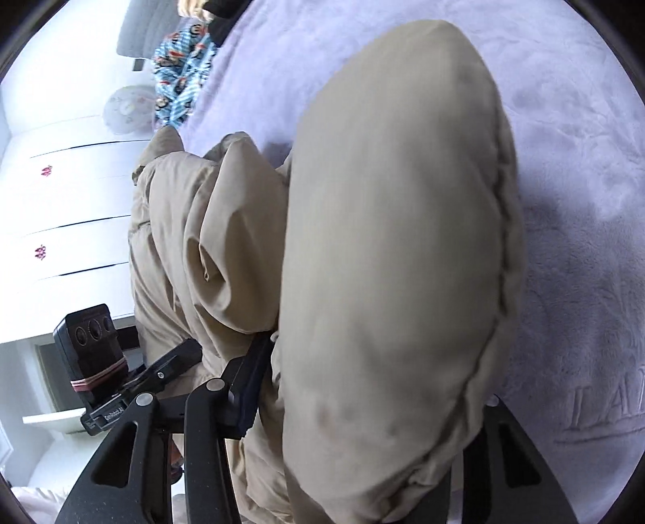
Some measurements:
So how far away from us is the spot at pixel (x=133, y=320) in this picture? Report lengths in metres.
roughly 1.493m
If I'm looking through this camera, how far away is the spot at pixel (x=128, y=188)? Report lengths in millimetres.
roughly 1513mm
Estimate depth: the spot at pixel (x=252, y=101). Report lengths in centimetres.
roughly 26.4cm
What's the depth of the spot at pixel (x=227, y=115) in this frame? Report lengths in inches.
roughly 13.1in
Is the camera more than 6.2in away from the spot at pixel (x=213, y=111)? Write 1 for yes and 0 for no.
1
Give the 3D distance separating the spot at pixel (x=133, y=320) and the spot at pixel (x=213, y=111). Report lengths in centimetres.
roughly 175.2cm
